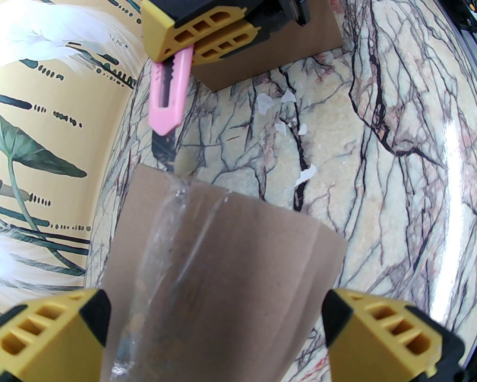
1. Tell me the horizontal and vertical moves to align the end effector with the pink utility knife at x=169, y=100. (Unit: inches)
left 0.7, up 2.4
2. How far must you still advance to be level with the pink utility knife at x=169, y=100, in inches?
3.5
